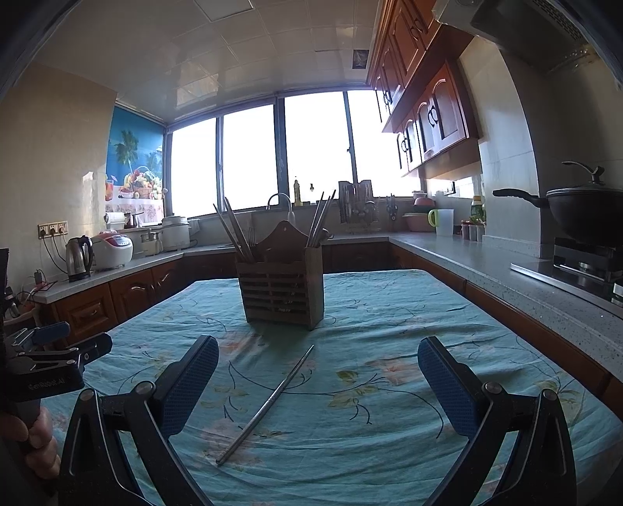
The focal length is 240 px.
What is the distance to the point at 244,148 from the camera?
2098 millimetres

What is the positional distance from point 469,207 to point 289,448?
1.562 m

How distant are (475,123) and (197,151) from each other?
246.8 centimetres

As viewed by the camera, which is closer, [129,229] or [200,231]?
[129,229]

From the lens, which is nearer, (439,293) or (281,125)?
(439,293)

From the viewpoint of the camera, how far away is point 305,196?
6.584ft

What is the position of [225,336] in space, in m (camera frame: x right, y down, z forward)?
(-0.156, 0.118, 0.381)

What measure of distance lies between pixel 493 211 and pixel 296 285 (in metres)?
0.842

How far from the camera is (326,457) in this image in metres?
0.147

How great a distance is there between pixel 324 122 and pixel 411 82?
47.15 inches

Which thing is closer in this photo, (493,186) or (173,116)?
(493,186)

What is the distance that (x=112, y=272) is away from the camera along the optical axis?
950 millimetres

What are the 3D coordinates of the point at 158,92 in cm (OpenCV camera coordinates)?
(-143.3, -158.4, 137.0)

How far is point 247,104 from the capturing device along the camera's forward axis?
6.463 feet

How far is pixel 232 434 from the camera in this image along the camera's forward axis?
17.1 cm

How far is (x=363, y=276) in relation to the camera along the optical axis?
70.1 cm

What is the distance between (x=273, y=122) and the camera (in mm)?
2022

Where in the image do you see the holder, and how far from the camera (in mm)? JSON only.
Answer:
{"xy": [282, 290], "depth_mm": 401}
